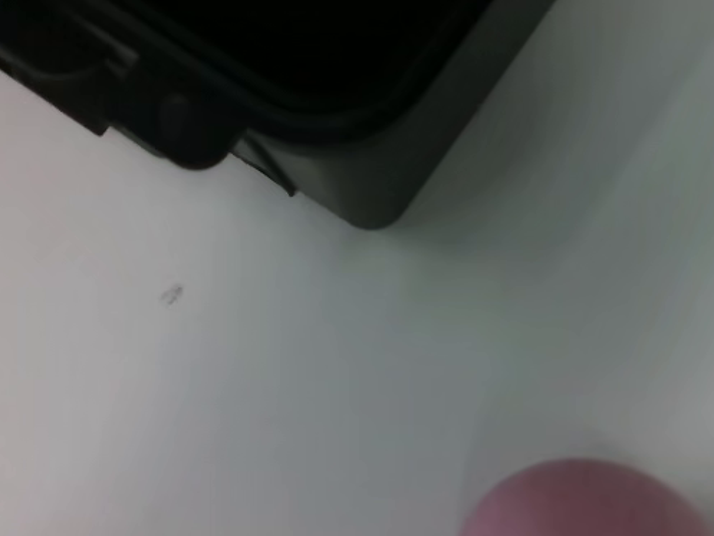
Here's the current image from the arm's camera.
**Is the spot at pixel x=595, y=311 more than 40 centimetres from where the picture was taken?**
No.

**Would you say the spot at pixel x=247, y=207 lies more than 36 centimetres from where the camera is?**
No.

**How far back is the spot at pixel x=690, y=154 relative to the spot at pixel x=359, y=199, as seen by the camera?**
3.0 centimetres.

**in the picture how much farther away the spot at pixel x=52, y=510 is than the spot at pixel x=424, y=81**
9.6 centimetres.

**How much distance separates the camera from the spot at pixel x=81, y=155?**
23.3 centimetres.

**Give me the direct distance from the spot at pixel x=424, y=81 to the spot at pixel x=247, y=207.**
10.8 centimetres.

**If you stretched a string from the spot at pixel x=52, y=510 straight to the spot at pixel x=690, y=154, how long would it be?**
17.5 centimetres.

